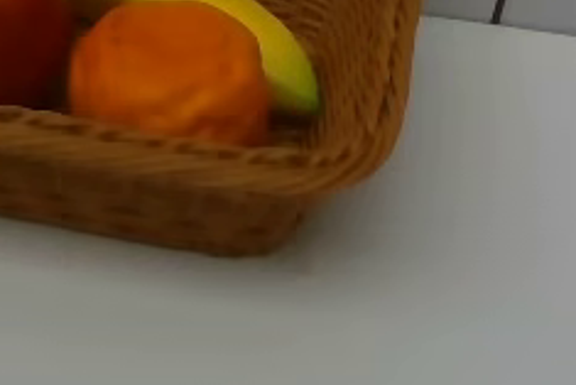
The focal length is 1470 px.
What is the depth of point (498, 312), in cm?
54.4
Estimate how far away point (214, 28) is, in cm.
52.9
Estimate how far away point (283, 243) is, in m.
0.56
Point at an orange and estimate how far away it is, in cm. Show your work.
Location: (170, 69)
Edge pixels: (75, 51), (269, 81)
Span in pixels = sqrt((269 - 75)^2 + (81 - 51)^2) = 196 px
Actual span ≈ 7.1 cm
Distance = focal length * actual span / span in pixels = 1470 * 7.1 / 196 = 53.2 cm
